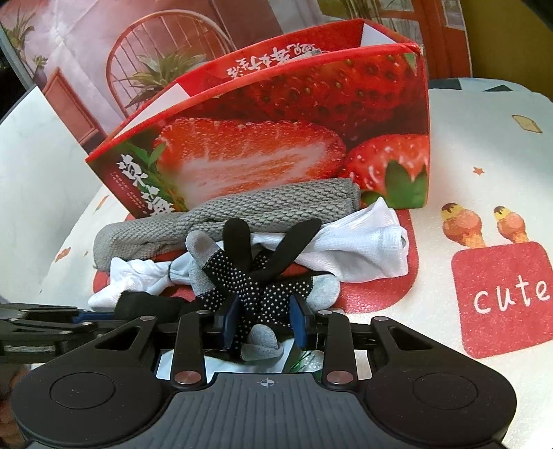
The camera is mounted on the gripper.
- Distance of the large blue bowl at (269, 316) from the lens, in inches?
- Not visible.
- Pixel (91, 254) closer than pixel (55, 220)?
- Yes.
- Give a pixel on the open red strawberry box, and its distance along the optical axis in inches.
- (294, 138), 6.1 inches
- Which one's further back, pixel (79, 126) or pixel (219, 194)?
- Pixel (79, 126).
